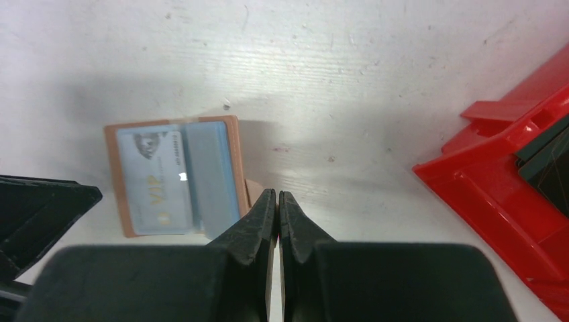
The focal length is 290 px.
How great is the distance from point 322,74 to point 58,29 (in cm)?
23.6

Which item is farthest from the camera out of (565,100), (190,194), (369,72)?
(190,194)

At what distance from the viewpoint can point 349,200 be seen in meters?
0.23

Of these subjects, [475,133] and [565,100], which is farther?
[475,133]

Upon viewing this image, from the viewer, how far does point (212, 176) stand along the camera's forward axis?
0.690ft

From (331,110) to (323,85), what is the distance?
0.02m

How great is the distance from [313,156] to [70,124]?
0.753 feet

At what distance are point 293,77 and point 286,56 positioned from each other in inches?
0.67

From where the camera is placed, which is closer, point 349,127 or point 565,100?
point 565,100

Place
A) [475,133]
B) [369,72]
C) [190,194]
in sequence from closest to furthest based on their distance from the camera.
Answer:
[475,133] < [369,72] < [190,194]

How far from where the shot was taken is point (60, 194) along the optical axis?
0.708 ft

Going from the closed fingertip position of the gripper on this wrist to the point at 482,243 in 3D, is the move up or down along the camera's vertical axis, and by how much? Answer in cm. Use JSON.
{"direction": "down", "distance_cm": 4.5}

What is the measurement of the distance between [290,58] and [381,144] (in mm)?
95

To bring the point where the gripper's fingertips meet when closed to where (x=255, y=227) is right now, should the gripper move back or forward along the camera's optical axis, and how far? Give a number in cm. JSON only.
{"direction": "back", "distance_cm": 5.7}

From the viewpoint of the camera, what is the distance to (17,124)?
0.28m

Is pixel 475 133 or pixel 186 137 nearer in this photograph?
pixel 475 133

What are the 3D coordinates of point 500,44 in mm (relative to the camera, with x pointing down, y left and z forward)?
(-78, -147, 193)

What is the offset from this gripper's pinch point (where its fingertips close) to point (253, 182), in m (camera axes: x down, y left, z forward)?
(0.000, 0.020, 0.092)

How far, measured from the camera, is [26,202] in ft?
0.64

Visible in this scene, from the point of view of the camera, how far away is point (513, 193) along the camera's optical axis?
205 mm

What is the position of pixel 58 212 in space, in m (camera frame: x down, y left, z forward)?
(0.039, 0.167, 0.214)

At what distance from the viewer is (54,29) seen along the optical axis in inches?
10.02

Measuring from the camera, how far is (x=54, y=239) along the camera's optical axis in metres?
0.21

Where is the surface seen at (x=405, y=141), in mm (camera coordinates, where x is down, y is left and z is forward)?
(-14, -92, 216)

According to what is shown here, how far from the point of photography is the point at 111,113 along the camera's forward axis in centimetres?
25.9

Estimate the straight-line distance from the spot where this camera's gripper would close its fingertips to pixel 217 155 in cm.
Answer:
6.9

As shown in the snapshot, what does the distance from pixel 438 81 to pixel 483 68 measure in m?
0.03
